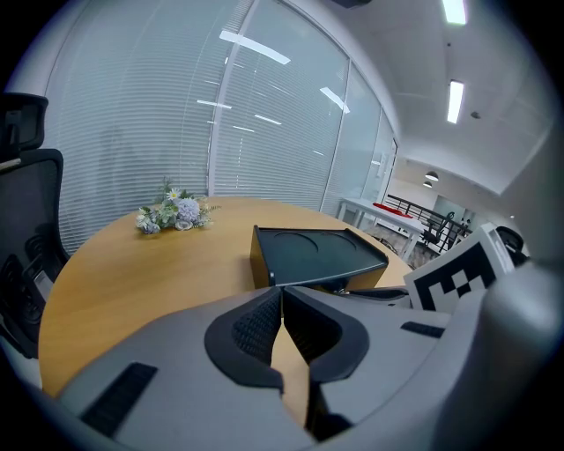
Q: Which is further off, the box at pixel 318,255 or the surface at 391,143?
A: The surface at 391,143.
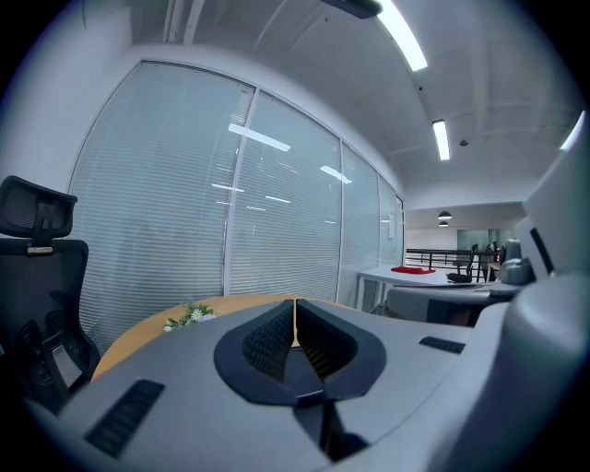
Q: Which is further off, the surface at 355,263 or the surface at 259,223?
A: The surface at 355,263.
